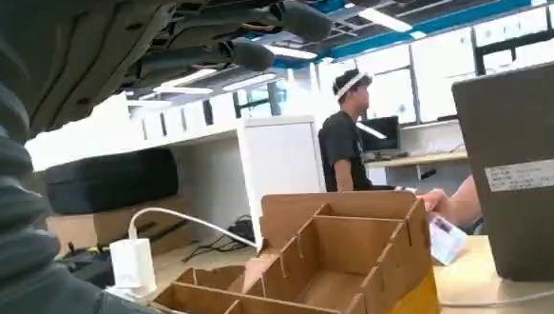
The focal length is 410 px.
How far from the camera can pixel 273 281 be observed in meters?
0.347

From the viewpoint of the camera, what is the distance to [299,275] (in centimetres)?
37.1

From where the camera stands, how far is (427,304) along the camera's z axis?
0.308 meters

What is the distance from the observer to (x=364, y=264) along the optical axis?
362 millimetres

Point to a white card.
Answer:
(445,240)

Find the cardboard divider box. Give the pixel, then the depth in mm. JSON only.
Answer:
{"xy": [346, 266], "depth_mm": 375}

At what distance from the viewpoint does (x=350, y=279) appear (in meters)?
0.367
